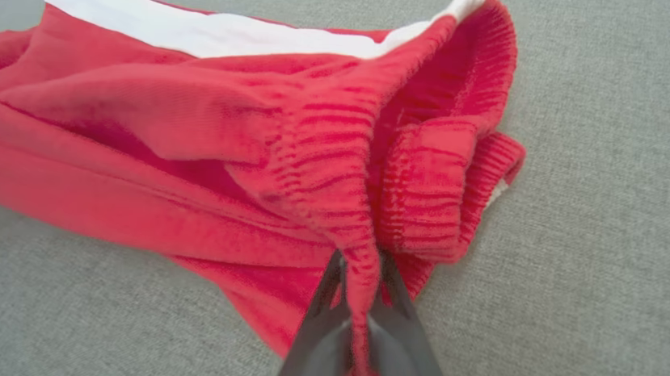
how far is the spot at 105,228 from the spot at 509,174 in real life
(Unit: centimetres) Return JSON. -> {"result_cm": 14.4}
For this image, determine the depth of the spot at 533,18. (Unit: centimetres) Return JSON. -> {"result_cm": 19.1}
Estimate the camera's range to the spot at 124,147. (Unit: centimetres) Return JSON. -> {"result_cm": 14.3}
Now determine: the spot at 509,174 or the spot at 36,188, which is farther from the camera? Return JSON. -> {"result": "spot at 36,188"}
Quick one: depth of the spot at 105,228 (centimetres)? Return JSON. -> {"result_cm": 14.6}
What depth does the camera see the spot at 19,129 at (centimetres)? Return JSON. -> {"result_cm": 14.6}
